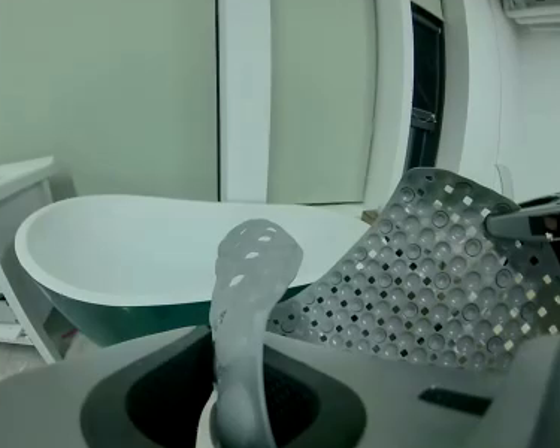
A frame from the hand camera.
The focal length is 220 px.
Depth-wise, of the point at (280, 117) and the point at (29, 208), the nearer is the point at (29, 208).
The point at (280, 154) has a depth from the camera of 1263 mm.
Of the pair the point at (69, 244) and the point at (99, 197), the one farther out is the point at (99, 197).
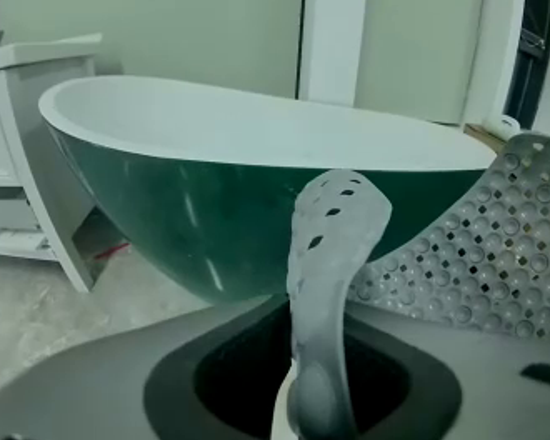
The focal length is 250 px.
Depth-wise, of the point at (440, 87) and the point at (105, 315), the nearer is the point at (105, 315).
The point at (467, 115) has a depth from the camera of 1133 mm.
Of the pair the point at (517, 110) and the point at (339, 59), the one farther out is the point at (517, 110).
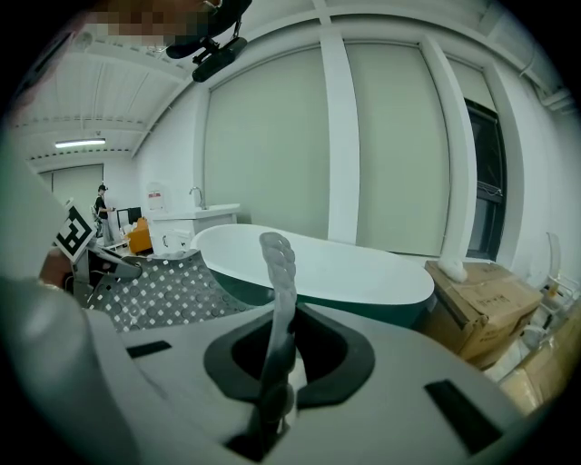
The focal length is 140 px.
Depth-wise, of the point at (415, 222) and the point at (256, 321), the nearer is the point at (256, 321).
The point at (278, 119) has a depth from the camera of 1097 mm.
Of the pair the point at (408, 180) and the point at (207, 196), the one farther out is the point at (207, 196).
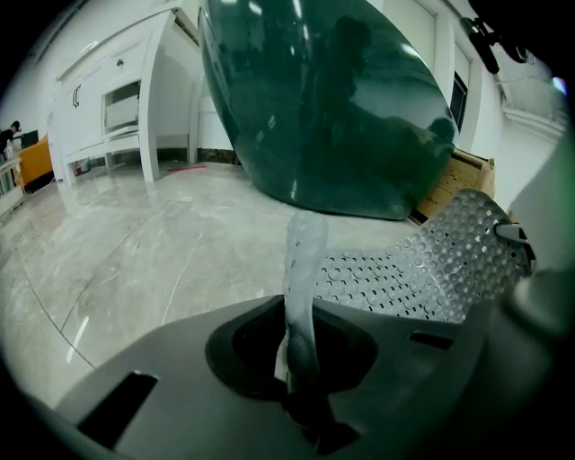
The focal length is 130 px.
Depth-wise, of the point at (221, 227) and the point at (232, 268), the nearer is the point at (232, 268).
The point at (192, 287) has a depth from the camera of 156 mm.
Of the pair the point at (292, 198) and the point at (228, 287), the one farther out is the point at (292, 198).
